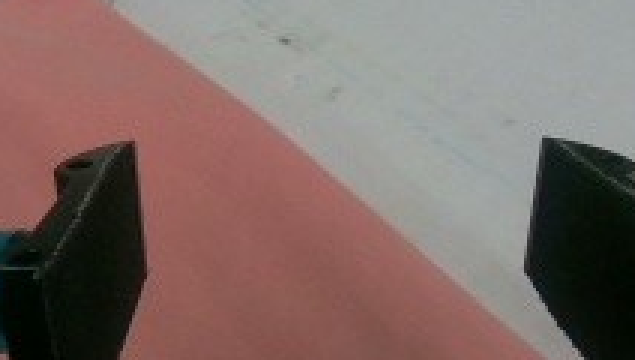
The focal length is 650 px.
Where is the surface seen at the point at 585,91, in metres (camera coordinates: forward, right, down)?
(0.218, 0.086, -0.029)

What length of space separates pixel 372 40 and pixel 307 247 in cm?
9.0

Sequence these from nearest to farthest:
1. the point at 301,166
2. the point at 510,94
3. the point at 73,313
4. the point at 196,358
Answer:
the point at 73,313
the point at 196,358
the point at 301,166
the point at 510,94

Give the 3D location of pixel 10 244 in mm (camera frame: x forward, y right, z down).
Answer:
(74, -36, 8)

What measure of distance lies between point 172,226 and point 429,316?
0.246ft

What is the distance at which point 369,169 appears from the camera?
197 millimetres

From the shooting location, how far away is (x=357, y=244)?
0.179 meters

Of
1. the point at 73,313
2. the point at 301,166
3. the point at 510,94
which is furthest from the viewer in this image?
the point at 510,94

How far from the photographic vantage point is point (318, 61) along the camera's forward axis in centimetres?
22.7

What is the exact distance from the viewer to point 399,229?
18.4 cm

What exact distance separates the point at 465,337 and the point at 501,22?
0.415 ft

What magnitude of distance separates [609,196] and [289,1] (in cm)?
18.0

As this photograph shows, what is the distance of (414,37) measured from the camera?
0.235 m

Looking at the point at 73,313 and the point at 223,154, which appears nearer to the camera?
the point at 73,313

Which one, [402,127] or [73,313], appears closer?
[73,313]

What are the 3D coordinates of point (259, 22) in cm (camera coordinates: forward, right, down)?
(24.1, -2.2, -5.8)

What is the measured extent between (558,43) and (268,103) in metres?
0.103

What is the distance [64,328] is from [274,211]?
0.377 feet

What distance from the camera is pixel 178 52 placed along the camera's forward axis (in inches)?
9.09

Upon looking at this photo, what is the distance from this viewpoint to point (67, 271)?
0.075 m

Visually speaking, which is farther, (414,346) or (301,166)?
(301,166)

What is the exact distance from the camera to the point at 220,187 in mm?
192

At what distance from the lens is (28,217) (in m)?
0.186
